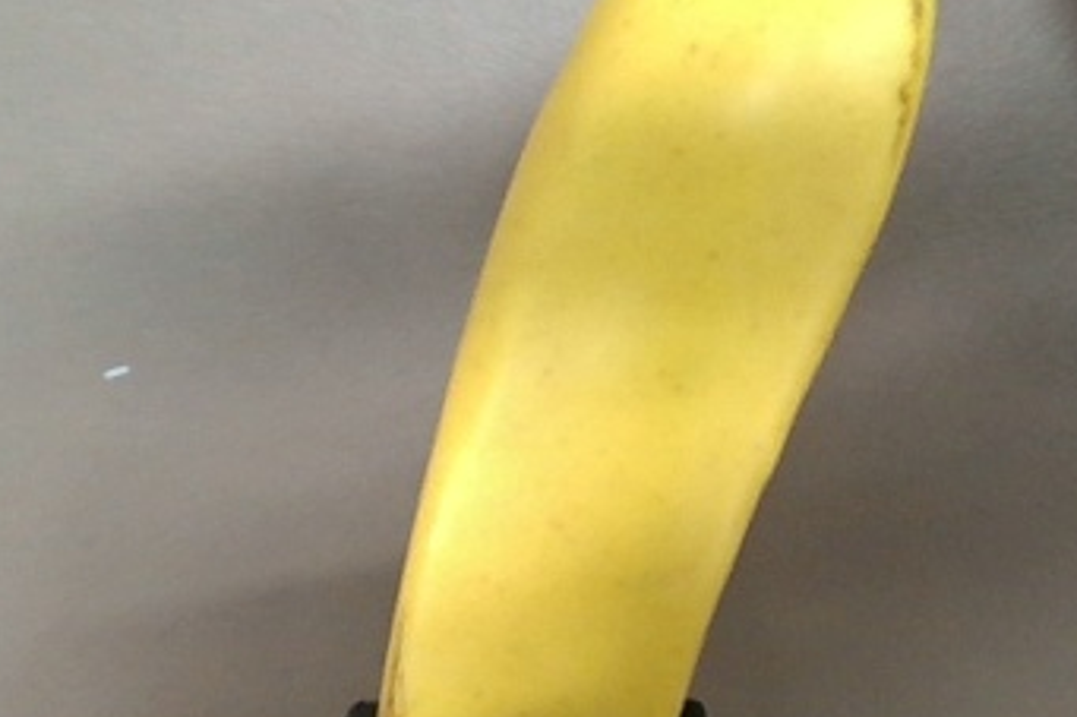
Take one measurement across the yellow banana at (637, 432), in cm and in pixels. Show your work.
True size ≈ 3.1 cm
Endpoints: (452, 373), (767, 475)
Apparent size = √((767 - 452)² + (475 - 373)²) = 331 px
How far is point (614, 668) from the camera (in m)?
0.118
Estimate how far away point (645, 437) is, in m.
0.110
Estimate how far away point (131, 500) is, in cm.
21.4
